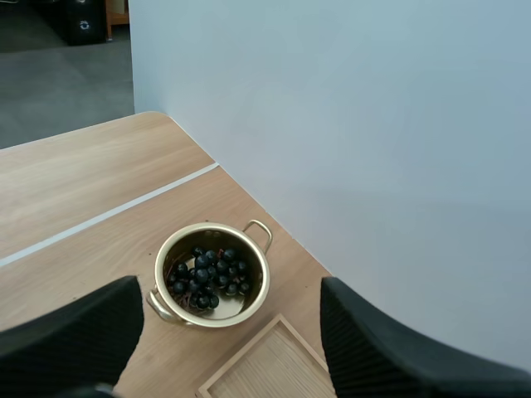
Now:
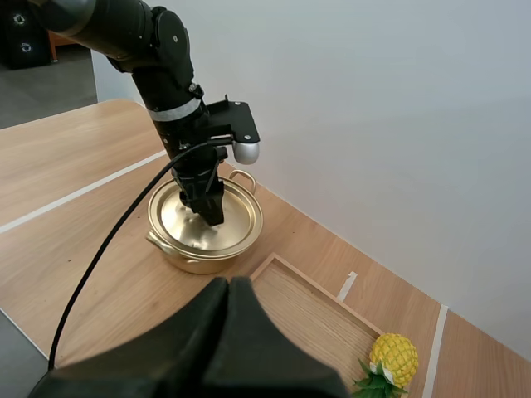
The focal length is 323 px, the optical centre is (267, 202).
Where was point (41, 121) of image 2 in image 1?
[72, 134]
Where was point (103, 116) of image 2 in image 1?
[133, 131]
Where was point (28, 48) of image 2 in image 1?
[86, 26]
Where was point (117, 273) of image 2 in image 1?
hidden
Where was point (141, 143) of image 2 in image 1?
[166, 165]
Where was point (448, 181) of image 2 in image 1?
[484, 280]
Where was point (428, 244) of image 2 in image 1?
[450, 333]
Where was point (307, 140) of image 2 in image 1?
[334, 197]
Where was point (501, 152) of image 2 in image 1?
out of view
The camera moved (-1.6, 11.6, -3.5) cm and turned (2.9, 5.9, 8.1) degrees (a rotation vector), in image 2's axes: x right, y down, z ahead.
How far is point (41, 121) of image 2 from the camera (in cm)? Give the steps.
In image 1: (72, 134)
Lens distortion: small
Corrected for the turn = (72, 134) rotated by (-2.9, -5.9, -8.1) degrees = (18, 179)
Disparity in y = 179 - 121 = 58 px
Pixels from centre = 179 - 202 = -23 px
Depth = (focal length * move down - pixels from centre * move ahead) / disparity = (323 * 11.6 - (-23) * (-3.5)) / 58 = (3746.8 - 80.5) / 58 = 3666.3 / 58 = 63.2 cm
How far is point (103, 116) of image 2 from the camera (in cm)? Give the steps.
In image 1: (133, 131)
Lens distortion: small
Corrected for the turn = (133, 131) rotated by (-2.9, -5.9, -8.1) degrees = (86, 167)
Disparity in y = 167 - 116 = 51 px
Pixels from centre = 167 - 202 = -35 px
Depth = (focal length * move down - pixels from centre * move ahead) / disparity = (323 * 11.6 - (-35) * (-3.5)) / 51 = (3746.8 - 122.5) / 51 = 3624.3 / 51 = 71.1 cm
